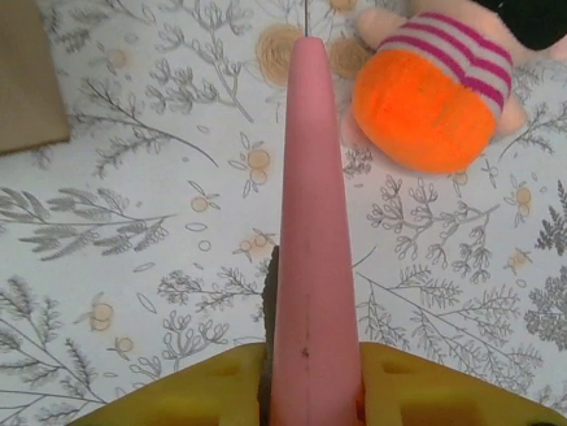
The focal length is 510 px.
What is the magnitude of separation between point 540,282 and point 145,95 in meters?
0.293

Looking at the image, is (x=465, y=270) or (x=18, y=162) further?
(x=465, y=270)

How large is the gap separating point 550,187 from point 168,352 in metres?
0.286

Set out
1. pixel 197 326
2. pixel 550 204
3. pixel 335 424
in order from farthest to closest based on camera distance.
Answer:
1. pixel 550 204
2. pixel 197 326
3. pixel 335 424

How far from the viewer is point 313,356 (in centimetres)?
7.2

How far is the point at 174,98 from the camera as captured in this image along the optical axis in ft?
0.916

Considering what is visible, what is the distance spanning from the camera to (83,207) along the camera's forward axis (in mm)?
264

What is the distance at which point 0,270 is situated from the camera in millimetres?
252

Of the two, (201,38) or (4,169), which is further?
(201,38)

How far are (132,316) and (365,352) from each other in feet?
0.677

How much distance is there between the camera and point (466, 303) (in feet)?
1.099

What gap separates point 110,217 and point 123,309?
48 millimetres

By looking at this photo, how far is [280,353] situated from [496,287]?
1.005 feet

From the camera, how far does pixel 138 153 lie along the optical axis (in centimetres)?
27.3

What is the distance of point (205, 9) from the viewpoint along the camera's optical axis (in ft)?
0.936

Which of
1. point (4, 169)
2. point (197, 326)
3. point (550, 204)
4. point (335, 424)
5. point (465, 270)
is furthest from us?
point (550, 204)

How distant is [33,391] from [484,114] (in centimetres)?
26.8

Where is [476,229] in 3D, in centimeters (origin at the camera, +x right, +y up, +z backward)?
(13.1, -1.1, -33.9)

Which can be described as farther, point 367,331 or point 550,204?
point 550,204

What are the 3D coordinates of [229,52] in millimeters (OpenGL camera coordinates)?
(-31, 93, -289)

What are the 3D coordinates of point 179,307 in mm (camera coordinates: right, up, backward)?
(-55, -50, -278)

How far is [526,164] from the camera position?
1.163 ft

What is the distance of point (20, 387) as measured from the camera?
254 millimetres
